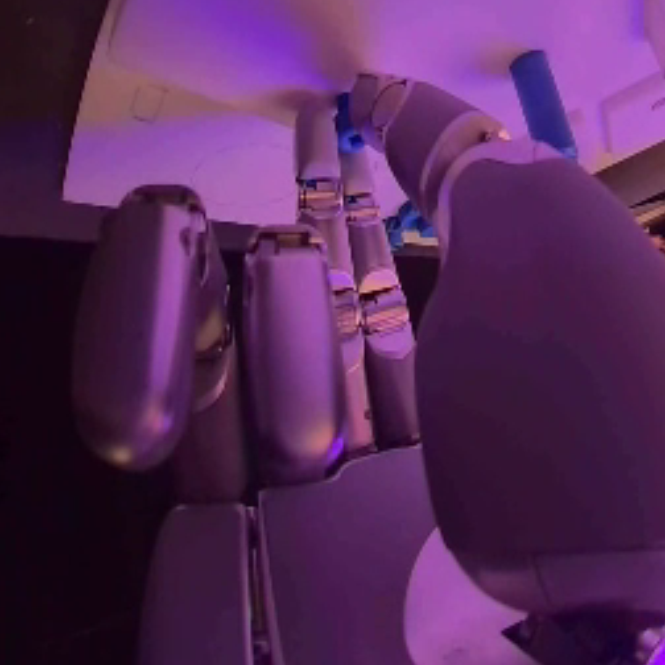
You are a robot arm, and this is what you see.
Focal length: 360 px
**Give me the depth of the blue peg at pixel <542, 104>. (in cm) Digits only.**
9.7

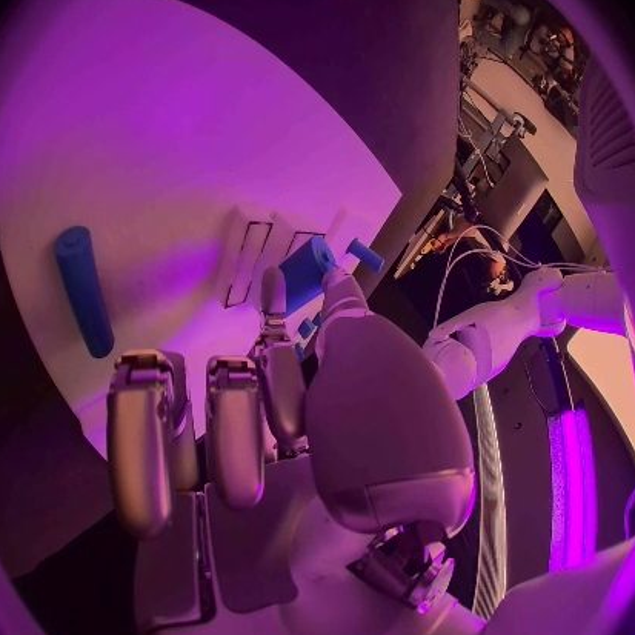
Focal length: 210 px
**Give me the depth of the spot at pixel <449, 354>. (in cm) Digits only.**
28.5

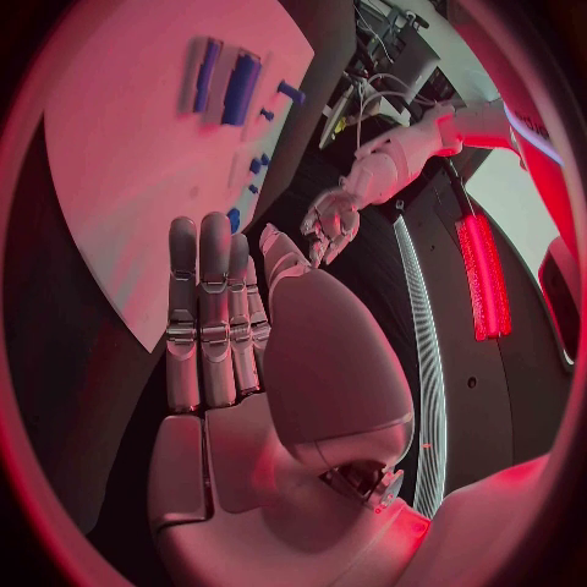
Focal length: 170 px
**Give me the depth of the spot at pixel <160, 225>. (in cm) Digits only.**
13.8

